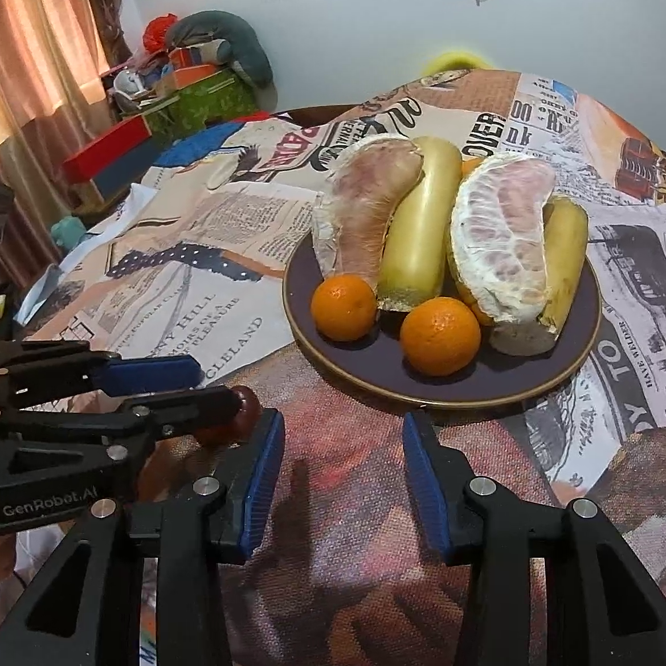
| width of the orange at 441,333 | 4 centimeters |
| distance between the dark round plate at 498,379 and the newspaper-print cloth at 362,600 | 11 centimeters |
